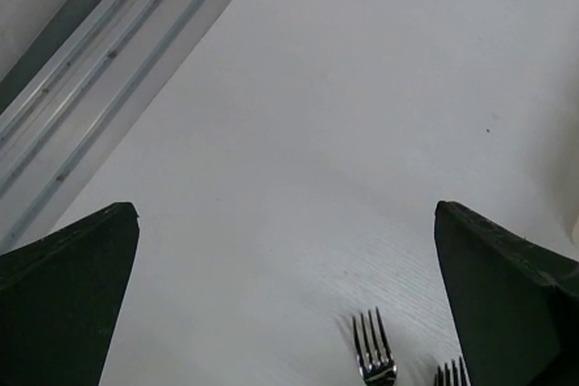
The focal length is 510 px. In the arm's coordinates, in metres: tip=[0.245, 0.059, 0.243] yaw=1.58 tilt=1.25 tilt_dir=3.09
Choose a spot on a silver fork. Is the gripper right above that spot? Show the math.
Silver fork: at (378, 368)
Where the gripper would land: (238, 291)
Error right in the image ≈ 0.103 m
Error up in the image ≈ -0.053 m
Image right, in the arm's axes = (cos(yaw), sin(yaw)) = (cos(1.58), sin(1.58)) = (-0.009, 1.000)
Image up, in the arm's axes = (-sin(yaw), cos(yaw)) = (-1.000, -0.009)
Move = error right × image right + error up × image up = 0.103 × (-0.009, 1.000) + (-0.053) × (-1.000, -0.009) = (0.052, 0.103) m
Target = tip + move = (0.245, 0.059) + (0.052, 0.103) = (0.297, 0.162) m
Length of the move = √(0.052² + 0.103²) = 0.115 m
Lined up (within 0.02 m)? 0.115 ≥ 0.02, so no
